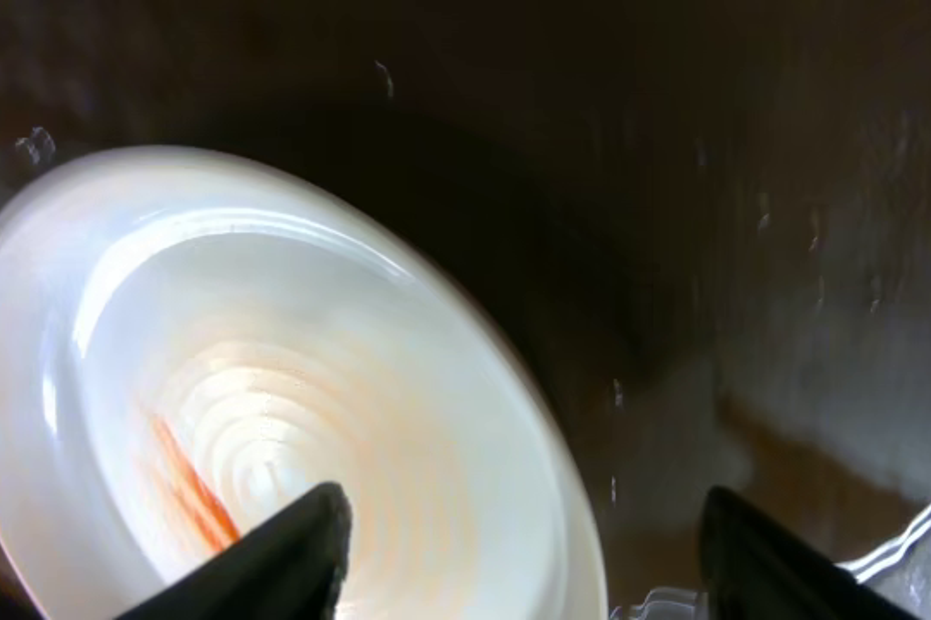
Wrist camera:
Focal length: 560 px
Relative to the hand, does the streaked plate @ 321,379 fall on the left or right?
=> left
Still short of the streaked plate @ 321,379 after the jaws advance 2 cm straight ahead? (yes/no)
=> yes
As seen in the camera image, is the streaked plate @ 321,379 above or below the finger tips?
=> above
